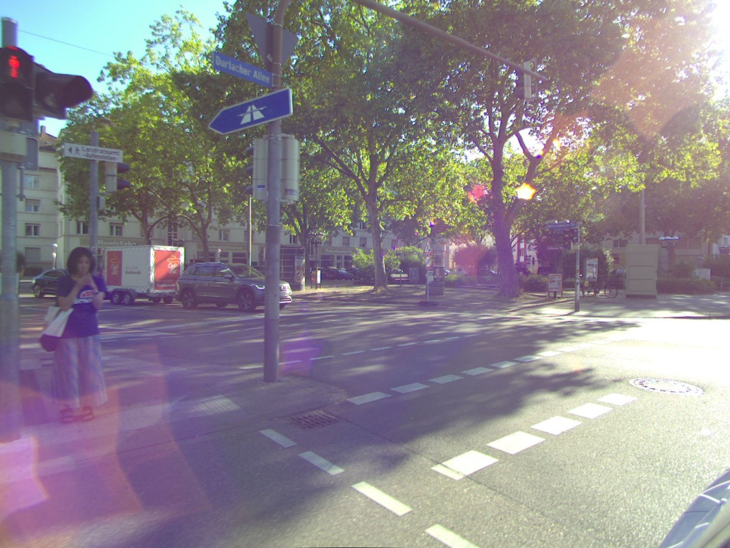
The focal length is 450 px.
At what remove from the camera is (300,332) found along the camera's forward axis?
33.9 ft

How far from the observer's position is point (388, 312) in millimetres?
14795

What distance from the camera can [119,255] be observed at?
18382 millimetres

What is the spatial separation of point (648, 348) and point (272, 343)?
696 centimetres

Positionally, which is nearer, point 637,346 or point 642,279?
point 637,346

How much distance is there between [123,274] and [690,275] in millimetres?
32896

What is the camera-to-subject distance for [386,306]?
1834cm

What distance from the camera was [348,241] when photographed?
77961 mm

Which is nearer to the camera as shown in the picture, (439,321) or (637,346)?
(637,346)

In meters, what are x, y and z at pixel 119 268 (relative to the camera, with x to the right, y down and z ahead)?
(-10.13, -0.22, 18.35)

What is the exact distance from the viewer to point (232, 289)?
15145mm

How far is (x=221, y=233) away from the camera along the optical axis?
209 feet

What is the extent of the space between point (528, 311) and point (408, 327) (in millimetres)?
7403

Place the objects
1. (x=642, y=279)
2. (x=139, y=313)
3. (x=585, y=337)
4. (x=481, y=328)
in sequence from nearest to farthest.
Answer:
(x=585, y=337) → (x=481, y=328) → (x=139, y=313) → (x=642, y=279)

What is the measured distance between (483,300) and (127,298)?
15234mm

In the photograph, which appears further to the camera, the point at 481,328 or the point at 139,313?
the point at 139,313

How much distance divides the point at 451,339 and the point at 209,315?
25.9ft

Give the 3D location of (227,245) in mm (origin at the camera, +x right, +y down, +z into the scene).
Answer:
(-19666, -3953, 64050)

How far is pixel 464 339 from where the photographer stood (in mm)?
9384

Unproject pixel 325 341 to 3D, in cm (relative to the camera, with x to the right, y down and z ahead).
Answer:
(-81, 132, 916)

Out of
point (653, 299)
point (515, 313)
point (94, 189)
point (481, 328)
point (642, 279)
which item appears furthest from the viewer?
point (94, 189)

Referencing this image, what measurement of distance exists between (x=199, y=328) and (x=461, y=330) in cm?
634

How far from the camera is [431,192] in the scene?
98.9 ft
